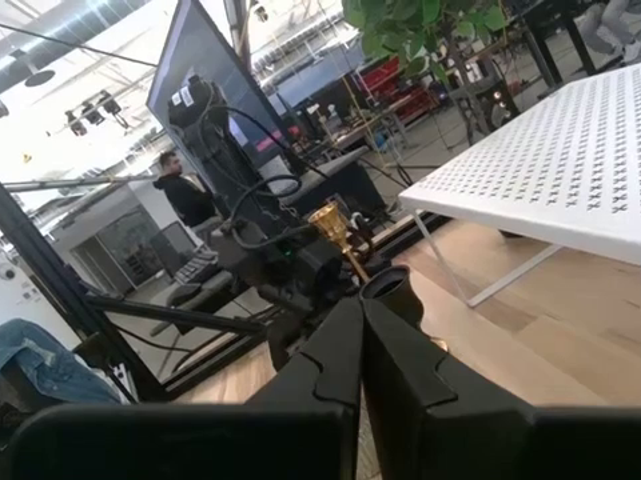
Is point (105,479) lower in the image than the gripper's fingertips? Yep
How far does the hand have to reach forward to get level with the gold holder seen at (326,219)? 0.371 m
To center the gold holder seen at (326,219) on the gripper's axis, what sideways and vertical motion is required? 0.005 m left, 0.091 m down
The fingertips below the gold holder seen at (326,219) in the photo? Yep
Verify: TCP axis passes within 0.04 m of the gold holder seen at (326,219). Nope
